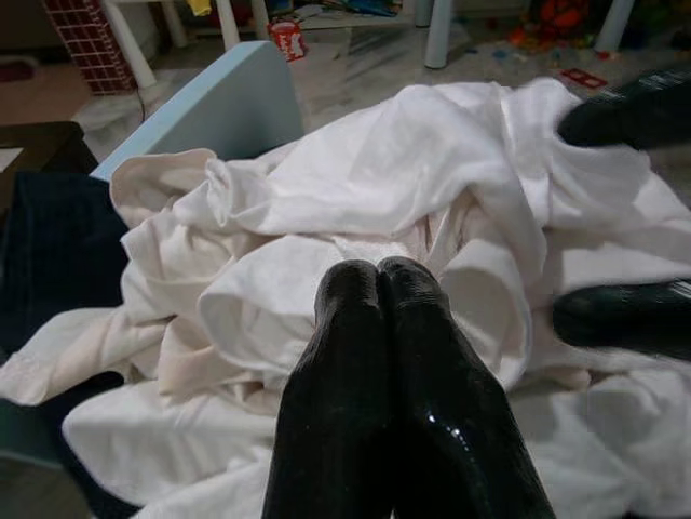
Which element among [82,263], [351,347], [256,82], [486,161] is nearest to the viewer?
[351,347]

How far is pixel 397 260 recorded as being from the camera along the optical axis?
0.104 m

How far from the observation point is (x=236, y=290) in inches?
6.60

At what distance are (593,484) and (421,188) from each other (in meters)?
0.129

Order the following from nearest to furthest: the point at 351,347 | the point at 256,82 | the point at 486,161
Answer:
the point at 351,347 → the point at 486,161 → the point at 256,82

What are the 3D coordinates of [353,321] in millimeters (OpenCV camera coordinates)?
(1, 10, 69)

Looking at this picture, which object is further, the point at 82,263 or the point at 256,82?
the point at 256,82

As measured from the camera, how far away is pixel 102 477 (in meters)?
0.195

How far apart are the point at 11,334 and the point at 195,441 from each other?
0.106 metres

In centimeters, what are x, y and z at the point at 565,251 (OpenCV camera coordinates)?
(9.9, -0.4, 20.0)

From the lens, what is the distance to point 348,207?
0.624ft

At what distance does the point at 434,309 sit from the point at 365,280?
0.056ft

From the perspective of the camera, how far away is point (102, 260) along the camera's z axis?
218 millimetres

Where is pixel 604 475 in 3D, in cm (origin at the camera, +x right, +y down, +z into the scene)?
(9.6, 8.1, 16.5)

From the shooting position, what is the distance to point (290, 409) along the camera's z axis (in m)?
0.061

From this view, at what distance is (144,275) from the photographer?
0.598 feet

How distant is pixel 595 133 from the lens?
15.9 cm

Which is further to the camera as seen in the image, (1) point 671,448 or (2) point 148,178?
(2) point 148,178

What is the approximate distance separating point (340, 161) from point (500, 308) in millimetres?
116

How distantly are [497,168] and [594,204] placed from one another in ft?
0.210

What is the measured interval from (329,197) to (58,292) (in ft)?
0.455

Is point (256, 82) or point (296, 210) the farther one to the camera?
point (256, 82)

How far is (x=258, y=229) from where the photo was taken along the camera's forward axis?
19.3 centimetres
